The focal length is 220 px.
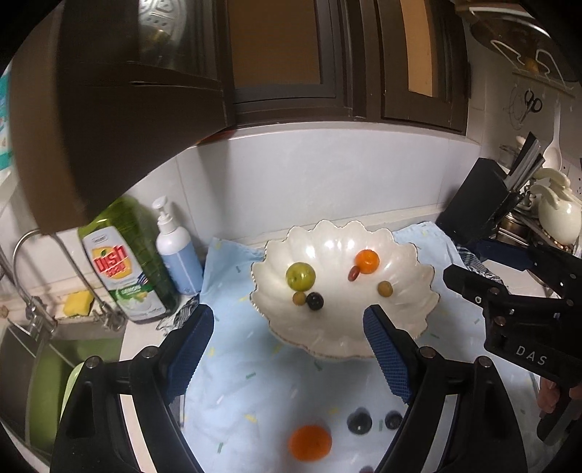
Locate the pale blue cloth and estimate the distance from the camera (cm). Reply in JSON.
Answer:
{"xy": [233, 364], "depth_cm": 26.9}

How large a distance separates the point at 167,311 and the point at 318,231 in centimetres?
31.3

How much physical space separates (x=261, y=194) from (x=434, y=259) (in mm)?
379

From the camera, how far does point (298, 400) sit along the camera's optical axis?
0.743 feet

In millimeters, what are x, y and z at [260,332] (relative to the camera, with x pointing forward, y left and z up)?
(314, 40, -126)

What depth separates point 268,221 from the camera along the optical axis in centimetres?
41.1

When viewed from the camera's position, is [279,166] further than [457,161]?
No

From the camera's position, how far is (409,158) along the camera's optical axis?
1.321 ft

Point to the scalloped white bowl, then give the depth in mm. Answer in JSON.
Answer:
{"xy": [418, 291], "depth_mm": 300}

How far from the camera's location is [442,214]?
0.48m

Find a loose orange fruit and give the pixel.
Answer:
(310, 443)

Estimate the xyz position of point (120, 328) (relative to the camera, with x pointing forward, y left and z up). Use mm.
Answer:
(326, 327, -160)

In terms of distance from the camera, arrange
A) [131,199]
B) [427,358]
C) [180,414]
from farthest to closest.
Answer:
[131,199] > [180,414] > [427,358]

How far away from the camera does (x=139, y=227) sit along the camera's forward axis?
0.867 ft

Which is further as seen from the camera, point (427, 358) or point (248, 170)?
point (248, 170)

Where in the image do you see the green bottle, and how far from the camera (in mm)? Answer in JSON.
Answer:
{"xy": [124, 269], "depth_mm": 256}

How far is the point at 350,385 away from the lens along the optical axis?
237mm

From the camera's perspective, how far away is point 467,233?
397 millimetres

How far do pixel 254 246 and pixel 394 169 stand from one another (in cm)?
32.8

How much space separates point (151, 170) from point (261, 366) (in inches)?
10.28

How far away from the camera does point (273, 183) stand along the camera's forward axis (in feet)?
1.21
